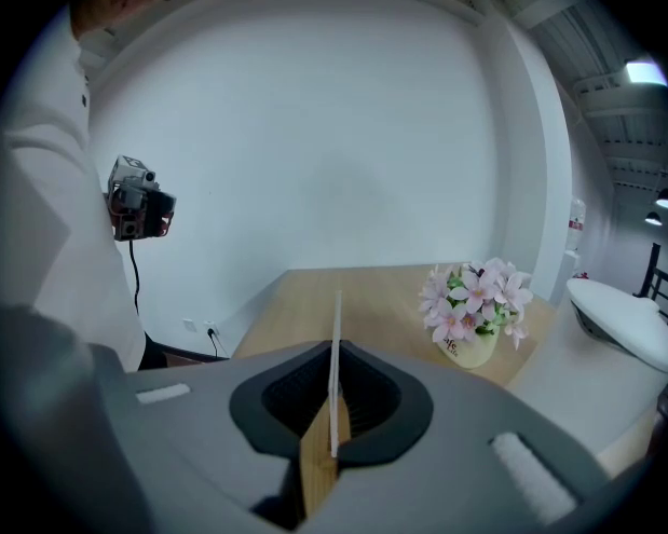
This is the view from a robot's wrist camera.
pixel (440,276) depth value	24 centimeters
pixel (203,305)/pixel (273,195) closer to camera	pixel (273,195)
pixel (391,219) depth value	66 centimeters
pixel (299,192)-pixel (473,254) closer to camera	pixel (299,192)
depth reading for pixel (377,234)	68 centimeters
